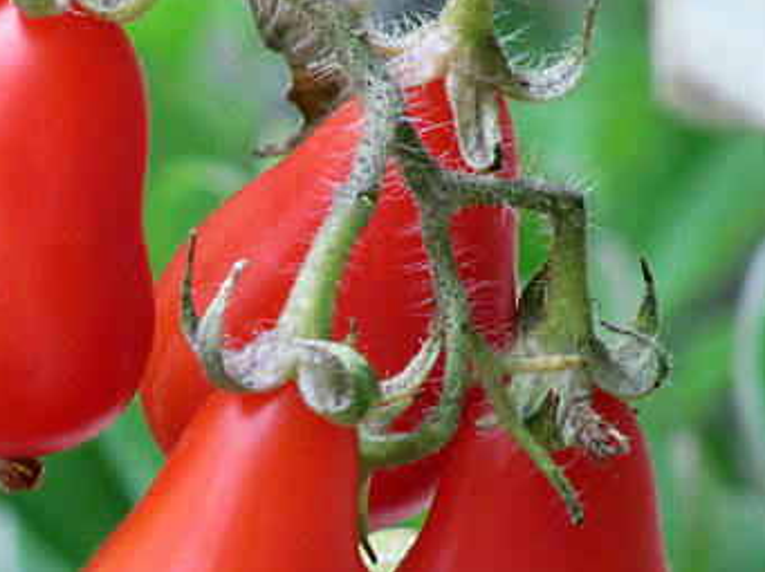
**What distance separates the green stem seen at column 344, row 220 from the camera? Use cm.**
25.7

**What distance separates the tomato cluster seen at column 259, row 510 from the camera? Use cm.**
25.6

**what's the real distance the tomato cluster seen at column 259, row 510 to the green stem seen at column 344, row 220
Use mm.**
27

